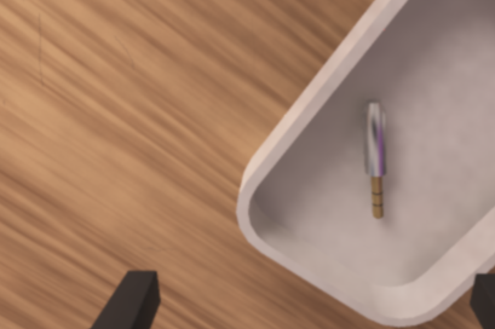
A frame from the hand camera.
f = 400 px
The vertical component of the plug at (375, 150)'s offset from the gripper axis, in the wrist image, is 0.8 centimeters up.
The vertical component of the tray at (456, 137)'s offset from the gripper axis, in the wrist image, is 1.1 centimeters up.
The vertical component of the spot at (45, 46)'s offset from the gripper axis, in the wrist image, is 6.1 centimeters up.
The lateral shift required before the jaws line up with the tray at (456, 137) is 8.6 centimeters right.
